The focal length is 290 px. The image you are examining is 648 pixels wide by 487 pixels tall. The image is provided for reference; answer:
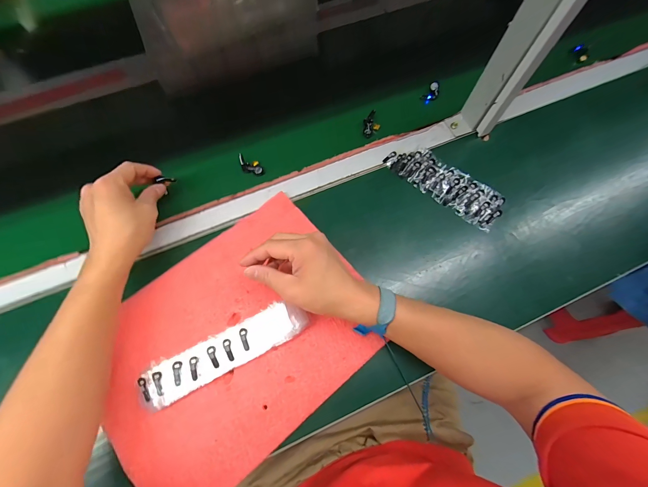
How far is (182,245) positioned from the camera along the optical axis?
1.384 ft

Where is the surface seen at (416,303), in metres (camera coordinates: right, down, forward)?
(0.111, 0.071, 0.344)

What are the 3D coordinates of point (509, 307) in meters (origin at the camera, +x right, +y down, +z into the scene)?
(0.259, 0.090, 0.401)

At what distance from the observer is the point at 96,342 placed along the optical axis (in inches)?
11.99

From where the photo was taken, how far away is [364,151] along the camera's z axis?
48.3 centimetres

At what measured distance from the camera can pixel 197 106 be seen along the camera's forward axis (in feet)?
1.78

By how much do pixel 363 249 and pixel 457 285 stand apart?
0.14 metres

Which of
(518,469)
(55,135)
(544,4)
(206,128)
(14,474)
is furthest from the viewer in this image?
(55,135)

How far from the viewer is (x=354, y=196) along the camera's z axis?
0.46m

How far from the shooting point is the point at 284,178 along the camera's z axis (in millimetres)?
465

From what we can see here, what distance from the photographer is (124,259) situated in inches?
13.49

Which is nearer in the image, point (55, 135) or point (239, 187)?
point (239, 187)

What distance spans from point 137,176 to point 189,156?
6.80 inches

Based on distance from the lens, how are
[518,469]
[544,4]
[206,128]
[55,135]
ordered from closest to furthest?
[544,4]
[518,469]
[206,128]
[55,135]

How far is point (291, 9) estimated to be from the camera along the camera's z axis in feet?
1.60

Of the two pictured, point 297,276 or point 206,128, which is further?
point 206,128

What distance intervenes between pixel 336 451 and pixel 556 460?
13.01 inches

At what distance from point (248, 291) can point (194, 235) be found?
125 millimetres

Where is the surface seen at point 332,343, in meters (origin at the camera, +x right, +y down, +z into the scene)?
(0.011, 0.128, 0.367)

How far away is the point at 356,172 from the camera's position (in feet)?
1.54

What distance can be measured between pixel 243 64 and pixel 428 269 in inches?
19.31

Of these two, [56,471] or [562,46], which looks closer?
[56,471]

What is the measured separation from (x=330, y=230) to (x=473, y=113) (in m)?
0.31
